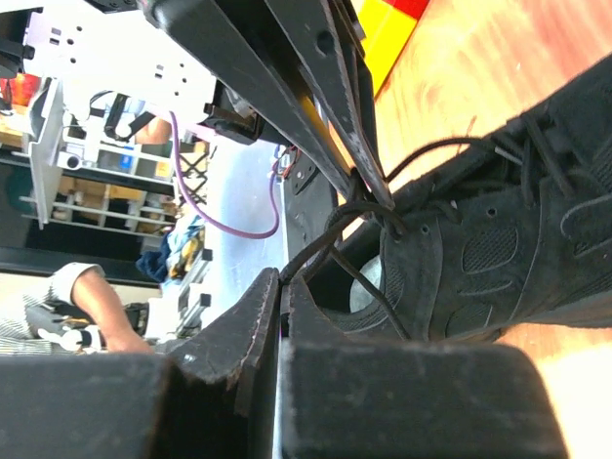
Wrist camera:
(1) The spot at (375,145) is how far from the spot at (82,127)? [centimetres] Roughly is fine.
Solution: Roughly 89 centimeters
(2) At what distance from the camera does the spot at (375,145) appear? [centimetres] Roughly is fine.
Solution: Roughly 21 centimeters
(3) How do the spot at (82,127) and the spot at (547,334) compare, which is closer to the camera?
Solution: The spot at (547,334)
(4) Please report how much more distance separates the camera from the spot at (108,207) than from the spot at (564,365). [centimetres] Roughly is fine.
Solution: Roughly 458 centimeters
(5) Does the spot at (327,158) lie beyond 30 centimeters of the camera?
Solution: No
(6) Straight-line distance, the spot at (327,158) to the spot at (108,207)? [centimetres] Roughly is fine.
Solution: Roughly 516 centimeters
